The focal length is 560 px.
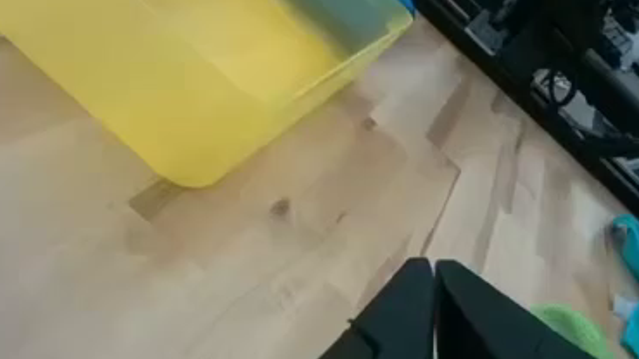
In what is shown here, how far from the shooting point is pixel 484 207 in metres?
0.334

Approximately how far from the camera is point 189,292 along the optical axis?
19.5cm

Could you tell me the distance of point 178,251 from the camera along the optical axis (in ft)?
0.664

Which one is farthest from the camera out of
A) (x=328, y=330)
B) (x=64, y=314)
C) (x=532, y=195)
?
(x=532, y=195)

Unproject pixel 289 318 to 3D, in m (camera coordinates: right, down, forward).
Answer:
(-0.011, 0.052, 0.210)

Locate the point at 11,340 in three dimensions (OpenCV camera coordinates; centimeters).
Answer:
(-8.2, 4.3, 15.9)

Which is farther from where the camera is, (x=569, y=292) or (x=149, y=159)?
(x=569, y=292)

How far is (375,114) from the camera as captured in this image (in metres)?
0.328

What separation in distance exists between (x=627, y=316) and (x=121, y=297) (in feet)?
1.071

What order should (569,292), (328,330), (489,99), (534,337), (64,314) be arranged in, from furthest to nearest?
(489,99), (569,292), (328,330), (64,314), (534,337)

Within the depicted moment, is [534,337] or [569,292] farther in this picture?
[569,292]

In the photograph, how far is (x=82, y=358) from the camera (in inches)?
6.49

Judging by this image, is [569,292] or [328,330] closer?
[328,330]

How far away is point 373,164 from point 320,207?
0.055 meters

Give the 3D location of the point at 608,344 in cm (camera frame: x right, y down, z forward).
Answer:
(17.6, 10.1, 32.2)

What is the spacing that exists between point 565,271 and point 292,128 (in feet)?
0.662

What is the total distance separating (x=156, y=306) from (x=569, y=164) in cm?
38.1

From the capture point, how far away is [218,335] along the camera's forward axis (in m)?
0.191

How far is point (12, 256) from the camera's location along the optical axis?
17.2 cm

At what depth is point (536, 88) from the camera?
0.519 m

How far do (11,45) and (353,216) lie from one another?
152 mm

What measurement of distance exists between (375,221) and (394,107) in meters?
0.102

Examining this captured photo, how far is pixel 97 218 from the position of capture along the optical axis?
19.4cm
